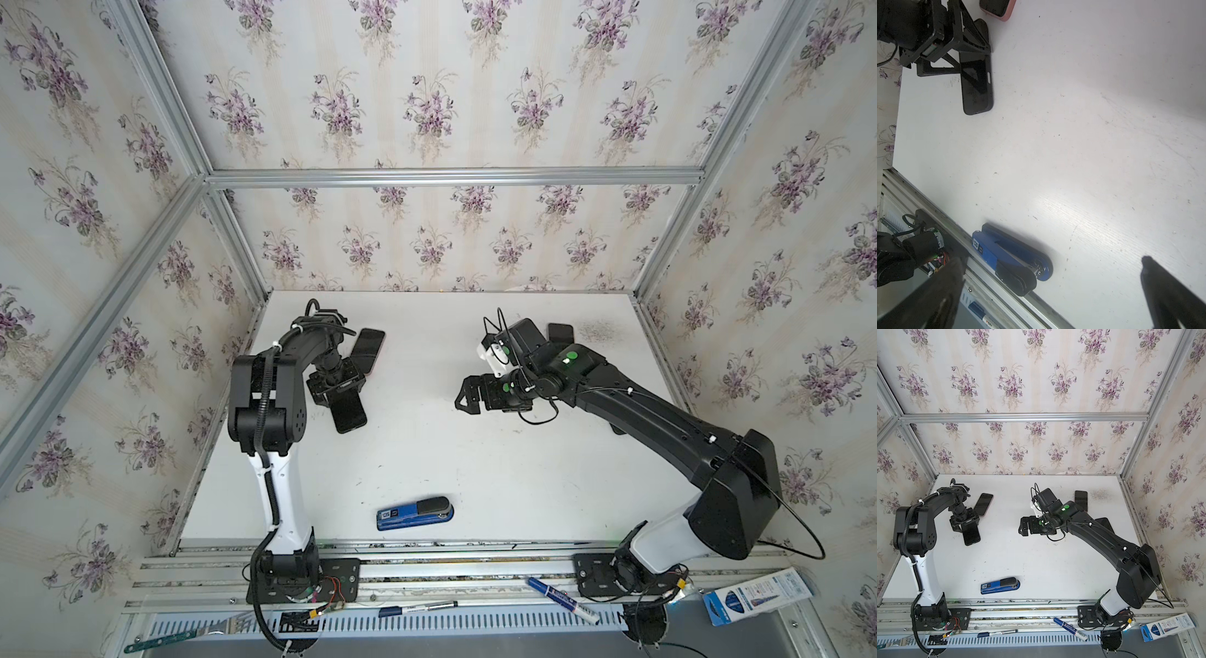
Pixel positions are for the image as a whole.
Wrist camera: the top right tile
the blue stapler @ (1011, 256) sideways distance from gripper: Left by 6.1 cm
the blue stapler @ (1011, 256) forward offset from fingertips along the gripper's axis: 14.0 cm
